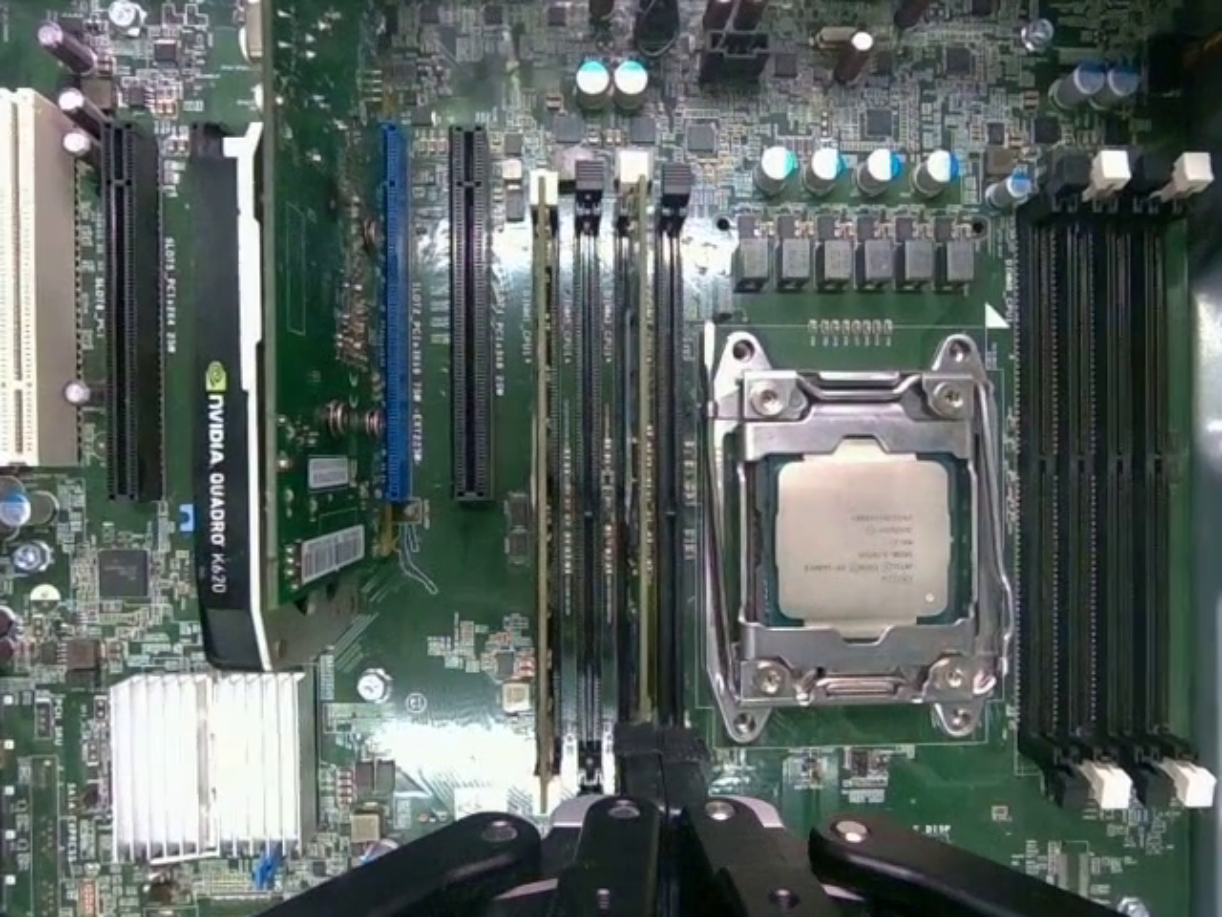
<question>To reach the processor lid, which way would the black expansion card need to slide across the image, right or left?</question>
<answer>Right.</answer>
<question>vertically in the picture, does the black expansion card go down or up to reach the processor lid?</question>
<answer>Down.</answer>
<question>quick depth q: does the black expansion card need to go farther from the cam or closer to the cam to get to the processor lid?</question>
<answer>Farther.</answer>
<question>Is the processor lid narrow enough for the robot's fingers, which open to 2.9cm?</question>
<answer>No.</answer>
